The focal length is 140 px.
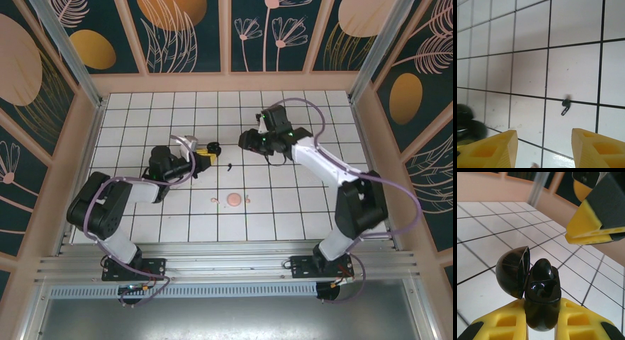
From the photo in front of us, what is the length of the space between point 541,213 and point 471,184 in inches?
13.90

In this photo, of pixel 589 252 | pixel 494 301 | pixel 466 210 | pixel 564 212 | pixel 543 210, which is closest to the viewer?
pixel 494 301

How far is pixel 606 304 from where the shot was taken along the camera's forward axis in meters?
0.359

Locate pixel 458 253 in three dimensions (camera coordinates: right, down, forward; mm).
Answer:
(-175, -6, 289)

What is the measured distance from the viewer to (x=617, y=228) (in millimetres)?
141

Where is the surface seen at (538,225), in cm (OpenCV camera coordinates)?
(-1.0, -13.1, 58.9)

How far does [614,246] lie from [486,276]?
61.5 cm

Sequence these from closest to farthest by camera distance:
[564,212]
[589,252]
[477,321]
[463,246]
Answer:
1. [477,321]
2. [463,246]
3. [589,252]
4. [564,212]

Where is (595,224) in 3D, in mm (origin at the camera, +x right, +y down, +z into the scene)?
(55, -31, 140)

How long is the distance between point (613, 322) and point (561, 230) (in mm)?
428

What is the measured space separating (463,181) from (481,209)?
0.097m

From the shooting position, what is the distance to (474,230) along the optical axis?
374 millimetres

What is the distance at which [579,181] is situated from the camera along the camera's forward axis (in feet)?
0.703

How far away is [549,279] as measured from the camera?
0.082 metres

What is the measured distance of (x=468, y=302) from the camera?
0.716 ft

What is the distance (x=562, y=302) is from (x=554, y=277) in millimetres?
15

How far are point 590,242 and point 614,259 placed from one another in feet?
1.840

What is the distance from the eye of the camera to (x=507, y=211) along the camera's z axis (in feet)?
1.857

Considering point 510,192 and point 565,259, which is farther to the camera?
point 510,192

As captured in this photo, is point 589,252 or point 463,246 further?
point 589,252

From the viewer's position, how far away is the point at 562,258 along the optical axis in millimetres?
452

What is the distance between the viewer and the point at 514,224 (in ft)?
1.637

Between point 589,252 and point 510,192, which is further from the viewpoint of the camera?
point 510,192
